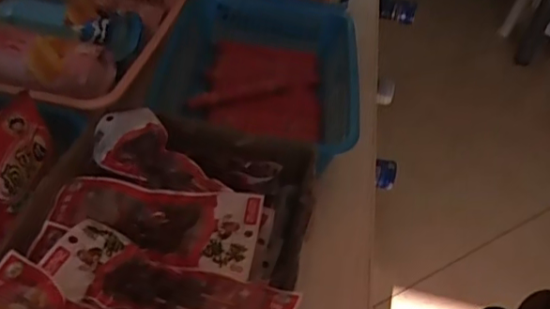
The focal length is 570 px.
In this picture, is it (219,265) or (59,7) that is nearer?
(219,265)

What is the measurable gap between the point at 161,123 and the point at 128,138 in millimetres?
39

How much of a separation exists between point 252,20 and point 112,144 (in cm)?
34.0

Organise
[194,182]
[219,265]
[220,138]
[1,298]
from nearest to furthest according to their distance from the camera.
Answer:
[1,298] → [219,265] → [194,182] → [220,138]

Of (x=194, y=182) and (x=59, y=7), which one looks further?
(x=59, y=7)

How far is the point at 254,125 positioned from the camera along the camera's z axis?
2.499 feet

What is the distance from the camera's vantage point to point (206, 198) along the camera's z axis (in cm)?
52.2

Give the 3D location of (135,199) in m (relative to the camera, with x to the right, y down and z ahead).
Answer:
(-0.128, 0.041, 0.521)

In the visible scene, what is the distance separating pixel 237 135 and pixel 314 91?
0.22 meters

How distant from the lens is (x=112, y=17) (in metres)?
0.71

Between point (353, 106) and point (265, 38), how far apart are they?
174 millimetres

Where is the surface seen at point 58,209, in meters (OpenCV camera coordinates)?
(-0.201, 0.051, 0.525)

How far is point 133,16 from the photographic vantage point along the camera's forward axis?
2.358ft

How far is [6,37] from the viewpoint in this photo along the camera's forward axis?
0.67m

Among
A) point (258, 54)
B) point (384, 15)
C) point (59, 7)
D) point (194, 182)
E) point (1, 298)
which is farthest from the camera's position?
point (384, 15)

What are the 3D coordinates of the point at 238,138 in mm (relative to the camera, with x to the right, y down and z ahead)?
(-38, -17, 604)

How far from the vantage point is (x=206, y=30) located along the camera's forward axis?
2.785 feet

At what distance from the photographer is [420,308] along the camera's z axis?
1548 millimetres

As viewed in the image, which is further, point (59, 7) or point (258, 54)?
point (258, 54)

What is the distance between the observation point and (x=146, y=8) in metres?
0.84

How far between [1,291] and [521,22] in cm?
211.3

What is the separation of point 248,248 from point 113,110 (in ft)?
0.74

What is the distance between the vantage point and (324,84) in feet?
2.63
